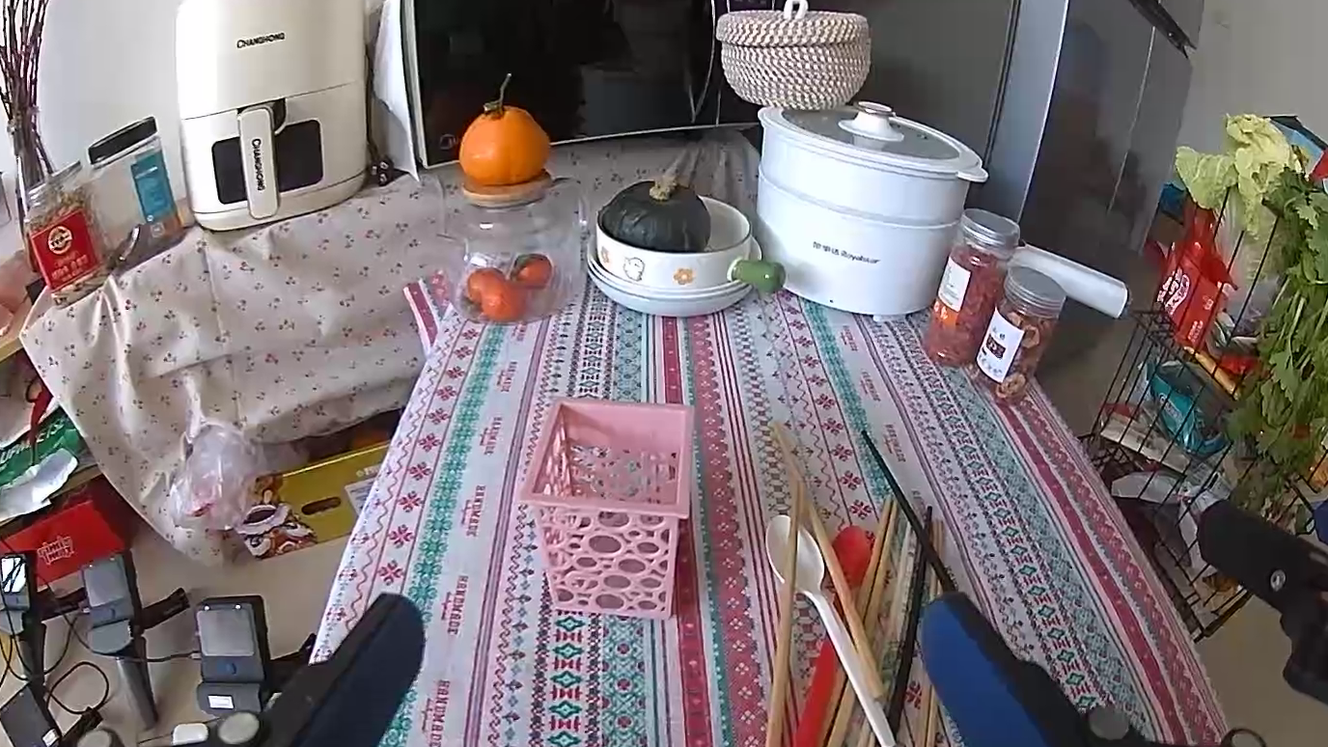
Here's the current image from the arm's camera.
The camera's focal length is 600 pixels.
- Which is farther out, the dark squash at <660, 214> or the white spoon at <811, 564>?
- I think the dark squash.
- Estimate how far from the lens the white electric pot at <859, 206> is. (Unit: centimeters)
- Roughly 48.8 cm.
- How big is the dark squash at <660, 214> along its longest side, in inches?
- Probably 4.0 in.
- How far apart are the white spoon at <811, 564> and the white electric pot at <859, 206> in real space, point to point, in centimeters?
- Straight line: 32.5 cm.
